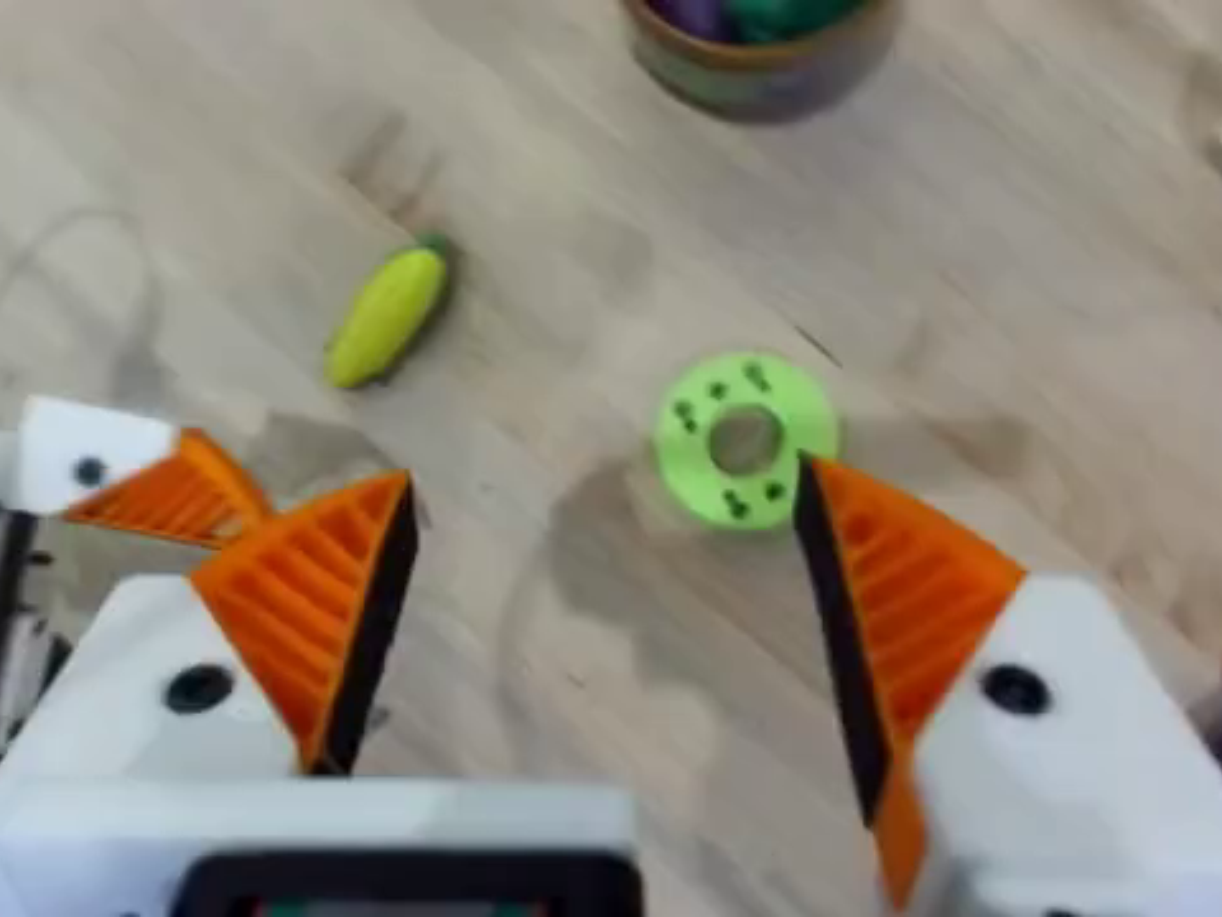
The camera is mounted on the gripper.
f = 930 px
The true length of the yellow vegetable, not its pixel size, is 9.2 centimetres.
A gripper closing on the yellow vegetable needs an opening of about 3.5 centimetres.
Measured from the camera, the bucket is 42.8 centimetres away.
